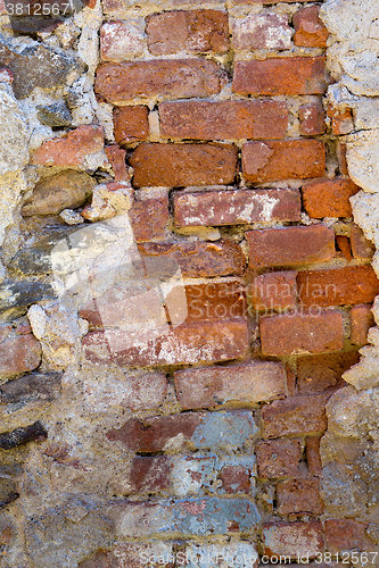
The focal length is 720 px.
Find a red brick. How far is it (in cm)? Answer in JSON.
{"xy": [170, 344], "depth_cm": 115.1}
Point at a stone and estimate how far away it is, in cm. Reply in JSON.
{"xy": [59, 193], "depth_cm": 115.8}
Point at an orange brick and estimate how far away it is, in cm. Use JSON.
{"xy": [281, 76], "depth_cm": 114.3}
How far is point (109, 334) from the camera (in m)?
1.15
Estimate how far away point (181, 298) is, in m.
1.16
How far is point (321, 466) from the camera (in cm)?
116.3
